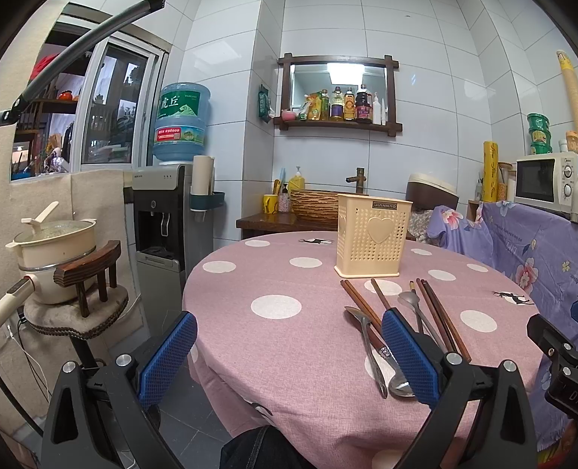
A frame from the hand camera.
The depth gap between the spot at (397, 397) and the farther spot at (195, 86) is 27.0 inches.
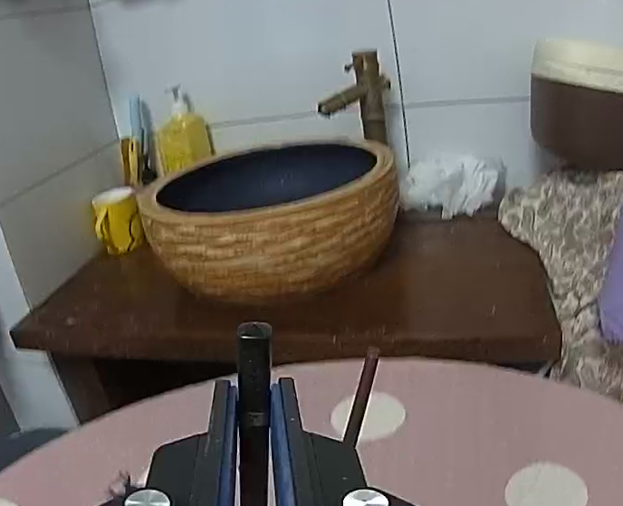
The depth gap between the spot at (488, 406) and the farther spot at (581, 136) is 8.9 inches.
